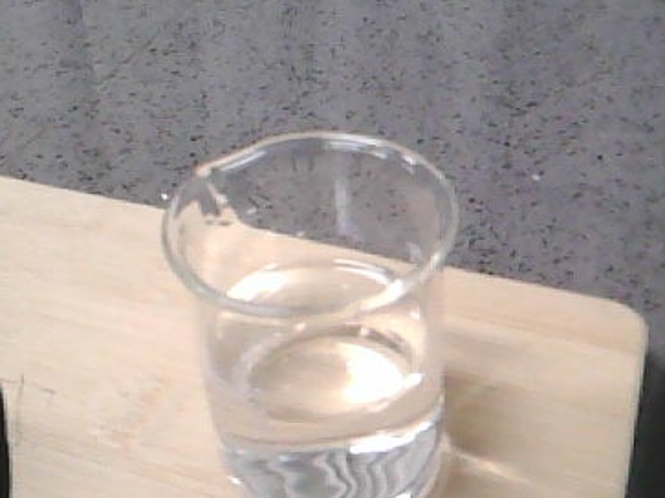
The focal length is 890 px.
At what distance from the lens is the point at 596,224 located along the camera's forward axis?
266 mm

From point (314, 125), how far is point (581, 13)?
0.14 m

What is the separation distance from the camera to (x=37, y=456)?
18.7cm

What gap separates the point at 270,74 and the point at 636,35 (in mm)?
149

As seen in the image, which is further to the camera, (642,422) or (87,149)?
(87,149)

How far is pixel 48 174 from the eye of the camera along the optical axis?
30.3cm

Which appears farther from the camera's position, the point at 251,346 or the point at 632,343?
the point at 632,343

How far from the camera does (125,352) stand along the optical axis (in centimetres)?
20.9

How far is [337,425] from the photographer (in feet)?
0.52

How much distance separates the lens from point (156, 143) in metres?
0.32

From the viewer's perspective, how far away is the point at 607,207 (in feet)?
0.89

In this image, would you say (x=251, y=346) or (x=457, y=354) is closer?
(x=251, y=346)

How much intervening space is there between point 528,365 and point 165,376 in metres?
0.08

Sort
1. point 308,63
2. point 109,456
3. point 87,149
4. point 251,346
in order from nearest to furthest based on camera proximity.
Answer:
point 251,346 → point 109,456 → point 87,149 → point 308,63

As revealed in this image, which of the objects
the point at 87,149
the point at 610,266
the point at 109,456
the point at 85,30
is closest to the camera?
the point at 109,456

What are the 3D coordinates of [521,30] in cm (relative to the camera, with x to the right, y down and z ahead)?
(7.9, -9.2, 37.1)

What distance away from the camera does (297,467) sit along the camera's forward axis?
16.3 centimetres

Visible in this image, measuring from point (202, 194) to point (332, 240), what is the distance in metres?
0.03

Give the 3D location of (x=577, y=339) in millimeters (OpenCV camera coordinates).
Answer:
(55, 20, 203)

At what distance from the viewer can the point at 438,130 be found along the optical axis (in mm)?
311

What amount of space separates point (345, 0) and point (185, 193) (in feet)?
0.87

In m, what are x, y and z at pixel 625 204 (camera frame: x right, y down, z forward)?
(0.089, -0.014, 0.272)

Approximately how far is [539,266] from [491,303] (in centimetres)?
4.5
